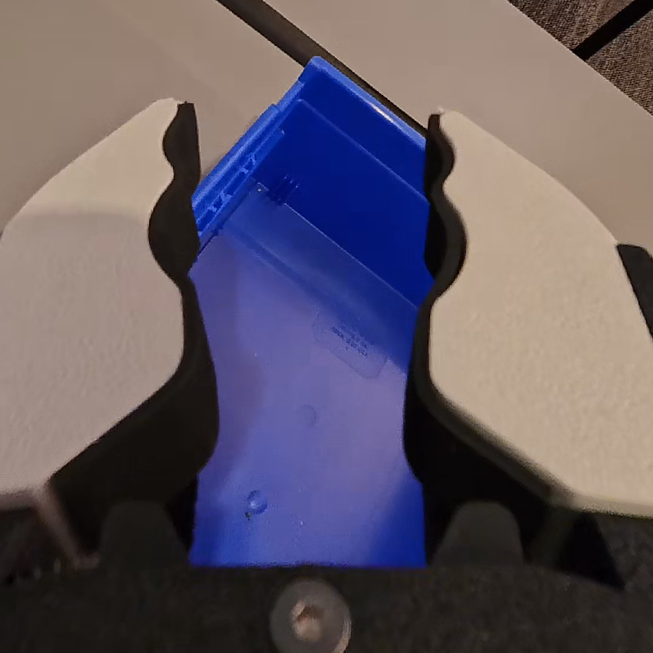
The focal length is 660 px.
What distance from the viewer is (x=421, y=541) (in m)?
0.357

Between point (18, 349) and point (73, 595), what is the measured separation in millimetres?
31

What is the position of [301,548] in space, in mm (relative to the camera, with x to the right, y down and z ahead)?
(-12, 94, 334)

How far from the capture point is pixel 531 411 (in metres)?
0.073

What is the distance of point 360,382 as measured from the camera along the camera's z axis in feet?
1.181

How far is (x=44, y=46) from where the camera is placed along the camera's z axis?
328 millimetres

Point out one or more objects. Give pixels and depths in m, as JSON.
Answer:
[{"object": "empty blue bin", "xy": [311, 358], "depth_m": 0.352}]

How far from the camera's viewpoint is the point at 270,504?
1.088ft

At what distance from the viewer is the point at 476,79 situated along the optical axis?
1.452 feet

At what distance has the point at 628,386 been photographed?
0.076 meters

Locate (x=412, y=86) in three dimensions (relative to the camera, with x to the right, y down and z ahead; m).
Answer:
(0.058, -0.163, 0.420)

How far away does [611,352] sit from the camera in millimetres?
79
